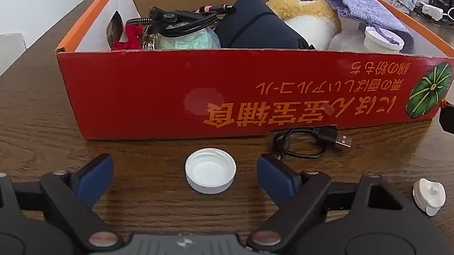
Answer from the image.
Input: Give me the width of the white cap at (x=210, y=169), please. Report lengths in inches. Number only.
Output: 1.2
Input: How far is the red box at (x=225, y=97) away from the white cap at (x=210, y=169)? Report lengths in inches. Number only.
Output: 1.7
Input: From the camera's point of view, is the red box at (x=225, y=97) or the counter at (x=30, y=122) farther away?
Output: counter
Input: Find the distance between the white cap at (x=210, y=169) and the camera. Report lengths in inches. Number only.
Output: 6.3
